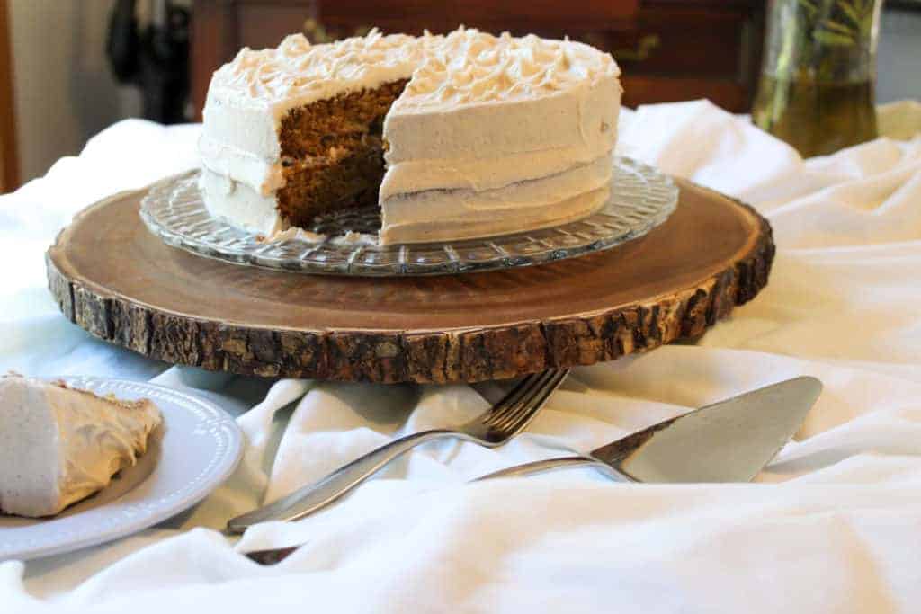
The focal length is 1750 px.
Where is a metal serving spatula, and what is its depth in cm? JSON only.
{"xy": [684, 442], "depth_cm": 77.6}
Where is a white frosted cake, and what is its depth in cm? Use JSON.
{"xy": [414, 135], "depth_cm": 97.8}
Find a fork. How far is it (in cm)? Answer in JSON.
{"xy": [379, 458], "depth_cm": 75.8}
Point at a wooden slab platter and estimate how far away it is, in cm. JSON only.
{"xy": [406, 307], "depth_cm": 87.4}
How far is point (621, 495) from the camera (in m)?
0.71
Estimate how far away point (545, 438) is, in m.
0.79
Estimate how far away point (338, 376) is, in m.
0.83
